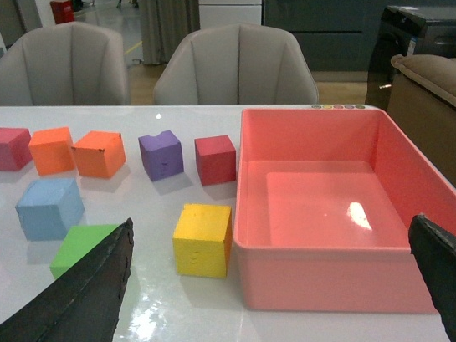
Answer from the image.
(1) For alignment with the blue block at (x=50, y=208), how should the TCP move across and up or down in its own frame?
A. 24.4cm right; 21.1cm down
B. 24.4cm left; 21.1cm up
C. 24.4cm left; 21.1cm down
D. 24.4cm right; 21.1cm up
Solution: C
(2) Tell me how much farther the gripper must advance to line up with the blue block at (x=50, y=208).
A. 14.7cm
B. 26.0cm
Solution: B
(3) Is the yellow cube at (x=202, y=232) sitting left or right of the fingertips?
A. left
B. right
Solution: A
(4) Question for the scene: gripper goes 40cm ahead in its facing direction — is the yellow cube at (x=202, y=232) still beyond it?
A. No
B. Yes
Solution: A
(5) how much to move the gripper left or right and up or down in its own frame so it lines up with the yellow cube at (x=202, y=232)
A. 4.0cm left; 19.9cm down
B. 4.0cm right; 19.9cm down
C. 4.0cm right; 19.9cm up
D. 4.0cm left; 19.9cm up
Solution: A
